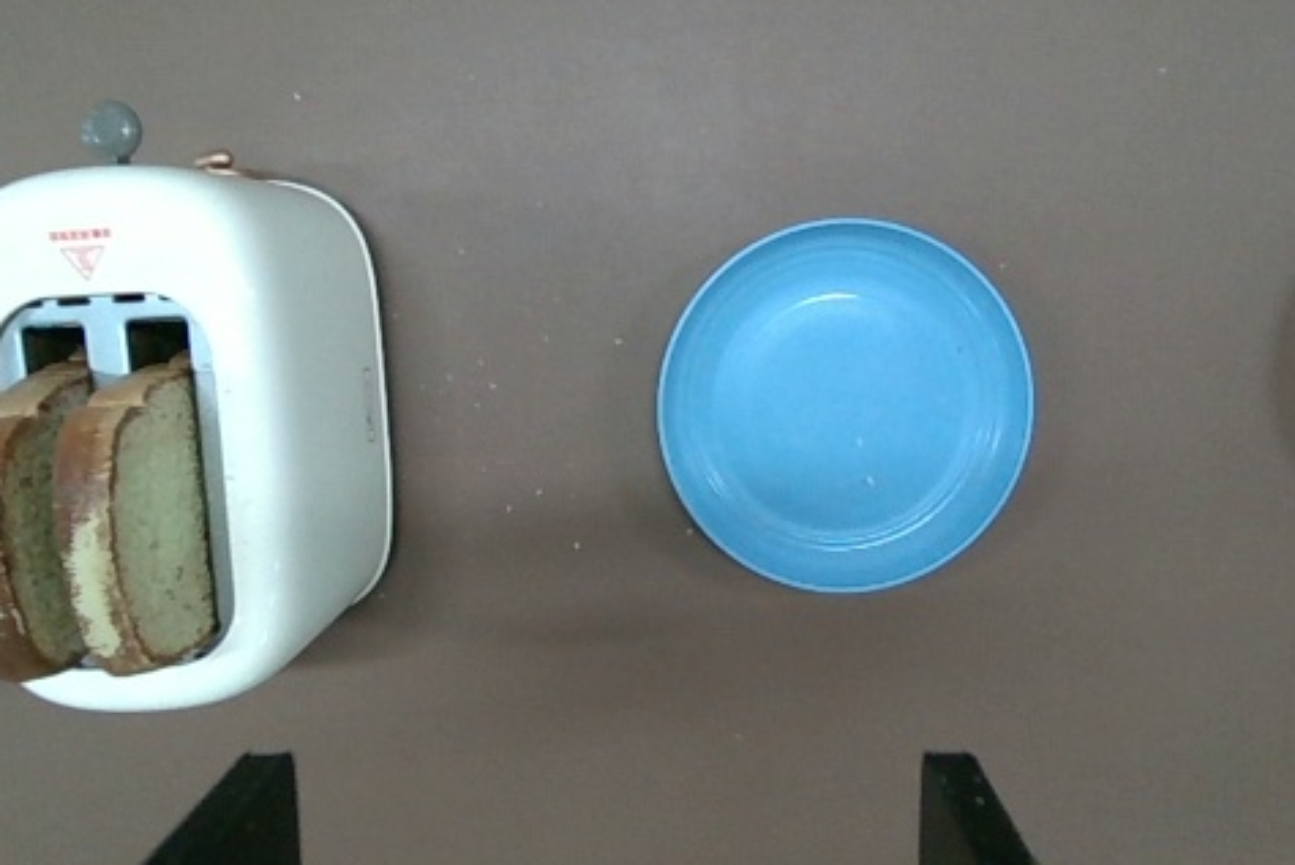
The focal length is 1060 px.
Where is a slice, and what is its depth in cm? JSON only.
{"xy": [1, 552], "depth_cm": 35.5}
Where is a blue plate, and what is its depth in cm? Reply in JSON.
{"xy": [843, 383], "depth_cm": 57.3}
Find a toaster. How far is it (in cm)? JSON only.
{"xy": [121, 266], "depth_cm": 41.2}
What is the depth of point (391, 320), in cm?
57.5
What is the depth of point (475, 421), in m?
0.58
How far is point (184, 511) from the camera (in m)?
0.41
